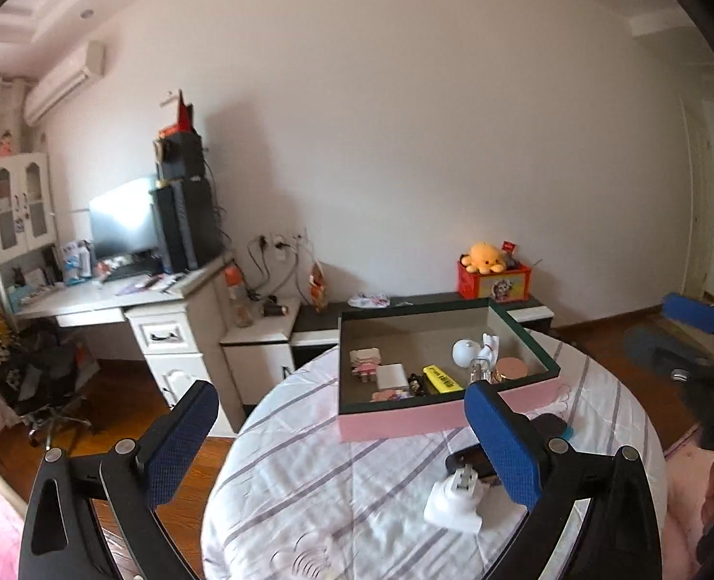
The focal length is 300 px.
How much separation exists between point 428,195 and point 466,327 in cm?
95.5

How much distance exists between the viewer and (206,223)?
1.150m

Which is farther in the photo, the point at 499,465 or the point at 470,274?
the point at 470,274

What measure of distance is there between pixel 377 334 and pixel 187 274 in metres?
0.850

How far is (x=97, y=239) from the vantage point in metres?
1.134

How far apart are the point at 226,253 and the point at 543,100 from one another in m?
1.870

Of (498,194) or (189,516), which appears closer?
(189,516)

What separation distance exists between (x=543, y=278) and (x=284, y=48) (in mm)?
1833

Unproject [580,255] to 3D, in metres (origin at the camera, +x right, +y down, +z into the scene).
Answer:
(1.367, -0.218, 1.436)

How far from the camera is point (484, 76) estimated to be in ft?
3.668

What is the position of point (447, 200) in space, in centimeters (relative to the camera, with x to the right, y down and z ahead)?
(43.1, -42.1, 132.9)

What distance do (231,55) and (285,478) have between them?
165.6 cm

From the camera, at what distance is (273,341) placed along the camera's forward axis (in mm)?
1115

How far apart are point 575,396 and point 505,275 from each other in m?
1.024

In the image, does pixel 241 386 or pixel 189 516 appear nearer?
pixel 189 516

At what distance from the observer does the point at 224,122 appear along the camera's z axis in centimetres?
115.6

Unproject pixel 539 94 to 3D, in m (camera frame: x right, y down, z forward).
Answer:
(1.012, -1.065, 1.134)

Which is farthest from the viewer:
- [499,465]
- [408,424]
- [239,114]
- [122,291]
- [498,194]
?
[498,194]

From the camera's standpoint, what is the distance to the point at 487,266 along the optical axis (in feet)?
4.040

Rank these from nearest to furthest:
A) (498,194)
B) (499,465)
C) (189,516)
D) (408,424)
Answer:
(499,465)
(408,424)
(189,516)
(498,194)

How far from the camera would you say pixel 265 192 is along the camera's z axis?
4.202 ft

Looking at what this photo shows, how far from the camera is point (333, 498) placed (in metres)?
0.237

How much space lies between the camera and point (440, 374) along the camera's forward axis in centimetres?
38.6
